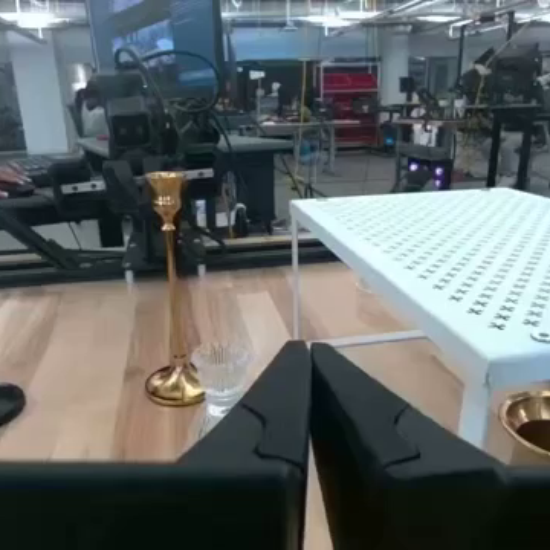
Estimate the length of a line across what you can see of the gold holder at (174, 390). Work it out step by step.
Real size ≈ 19.5 cm
Opposite edges: (174, 171), (174, 405)
Size in the image = 405 − 171 = 234 px
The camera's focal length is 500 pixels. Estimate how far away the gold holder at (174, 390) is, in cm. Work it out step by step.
Depth = focal length × real size ÷ size in the image = 500 × 19.5 ÷ 234 = 41.7 cm
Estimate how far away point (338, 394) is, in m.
0.076
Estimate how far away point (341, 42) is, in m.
4.108
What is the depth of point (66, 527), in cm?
3.4
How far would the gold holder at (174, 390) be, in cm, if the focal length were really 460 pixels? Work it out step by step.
Depth = focal length × real size ÷ size in the image = 460 × 19.5 ÷ 234 = 38.3 cm
